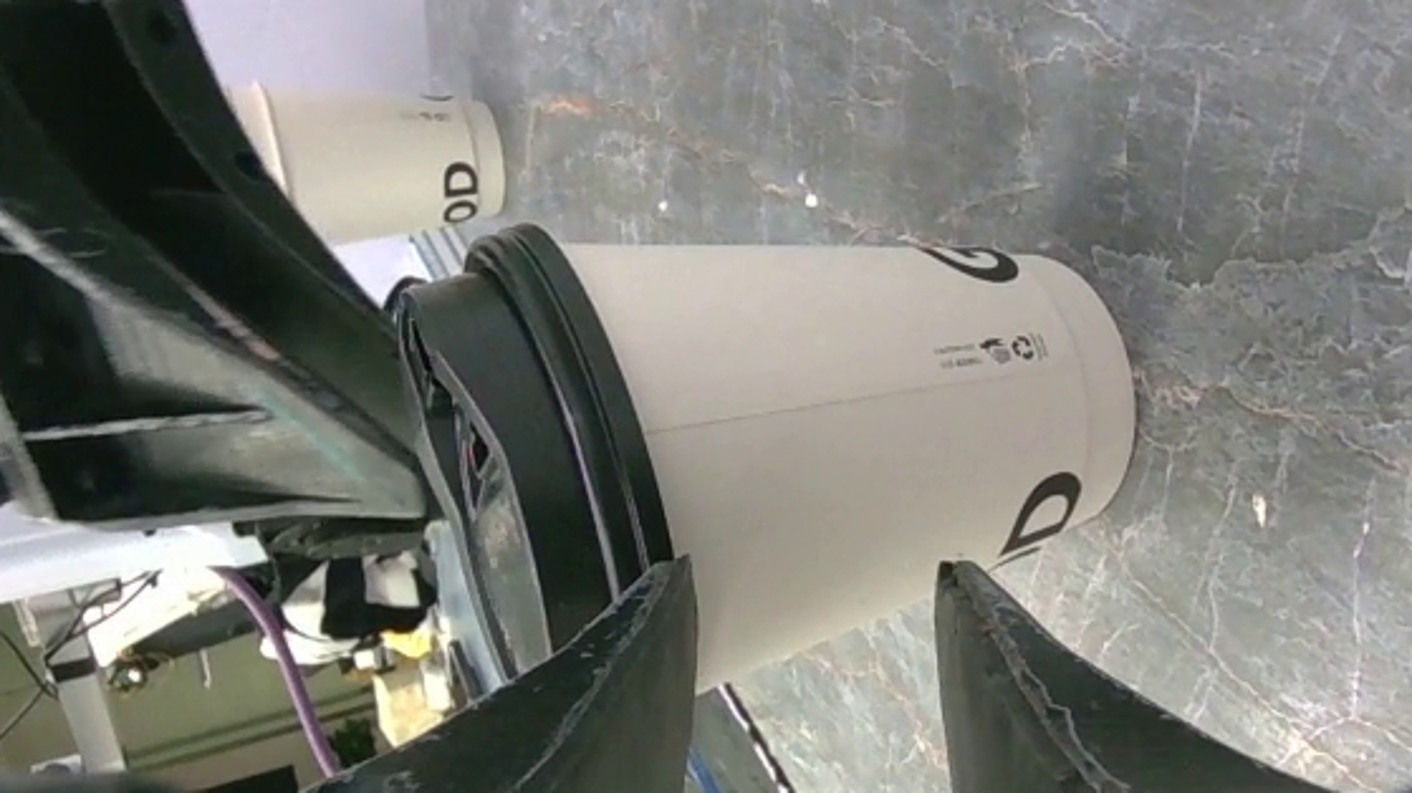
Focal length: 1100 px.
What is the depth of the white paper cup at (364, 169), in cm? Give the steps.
True span ≈ 7.3 cm
Opposite edges: (360, 237), (369, 94)
Span in the image = √((369 − 360)² + (237 − 94)²) = 143 px
Depth = focal length × true span / span in the image = 1100 × 7.3 / 143 = 56.2 cm
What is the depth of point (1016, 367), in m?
0.197
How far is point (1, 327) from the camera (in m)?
0.210
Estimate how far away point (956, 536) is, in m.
0.193
